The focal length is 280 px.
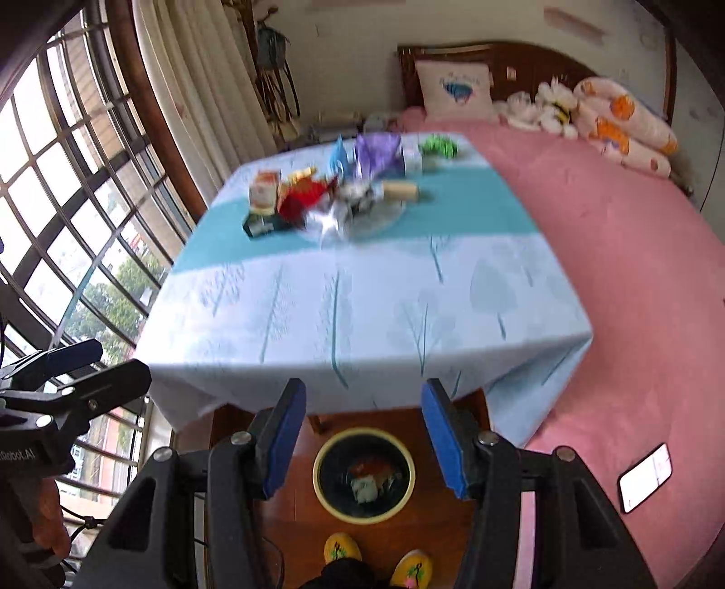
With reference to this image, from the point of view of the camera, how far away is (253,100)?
0.800 meters

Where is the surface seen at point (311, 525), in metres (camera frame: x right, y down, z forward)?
(-0.167, 0.691, 0.688)

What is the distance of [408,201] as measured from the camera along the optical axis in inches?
17.18

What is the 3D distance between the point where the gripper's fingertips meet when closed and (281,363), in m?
0.191

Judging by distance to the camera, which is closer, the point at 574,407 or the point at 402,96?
the point at 574,407

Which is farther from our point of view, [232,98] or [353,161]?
[232,98]

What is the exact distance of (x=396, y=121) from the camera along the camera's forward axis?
1.147m

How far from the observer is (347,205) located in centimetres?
37.9

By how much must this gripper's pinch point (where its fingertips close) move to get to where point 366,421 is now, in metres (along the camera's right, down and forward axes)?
(0.011, 0.330, 0.742)

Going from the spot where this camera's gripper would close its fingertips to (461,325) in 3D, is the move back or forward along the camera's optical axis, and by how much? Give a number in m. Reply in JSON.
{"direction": "forward", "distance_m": 0.158}

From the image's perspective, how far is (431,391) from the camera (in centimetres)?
11.1

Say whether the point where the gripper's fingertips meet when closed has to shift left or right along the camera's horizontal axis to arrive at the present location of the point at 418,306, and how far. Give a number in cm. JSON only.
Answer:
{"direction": "right", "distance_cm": 6.2}

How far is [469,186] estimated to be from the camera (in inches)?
17.55

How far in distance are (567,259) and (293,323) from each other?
58.0cm

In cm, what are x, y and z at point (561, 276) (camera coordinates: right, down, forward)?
(26.6, -4.7, 30.2)

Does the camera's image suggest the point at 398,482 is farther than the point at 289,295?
Yes

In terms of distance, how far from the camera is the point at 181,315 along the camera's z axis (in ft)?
1.212

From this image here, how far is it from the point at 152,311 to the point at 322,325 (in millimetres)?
338

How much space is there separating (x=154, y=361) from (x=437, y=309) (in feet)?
1.332

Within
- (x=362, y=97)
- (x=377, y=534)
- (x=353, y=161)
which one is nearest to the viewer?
(x=353, y=161)

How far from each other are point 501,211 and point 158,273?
102.1 centimetres

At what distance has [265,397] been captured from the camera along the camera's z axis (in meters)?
0.350

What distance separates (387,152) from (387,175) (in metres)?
0.050

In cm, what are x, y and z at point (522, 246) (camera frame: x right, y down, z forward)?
(22.8, -9.3, 34.2)

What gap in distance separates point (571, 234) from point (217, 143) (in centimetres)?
109.7

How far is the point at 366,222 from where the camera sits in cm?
41.8

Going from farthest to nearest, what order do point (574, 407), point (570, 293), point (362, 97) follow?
point (362, 97) > point (574, 407) > point (570, 293)
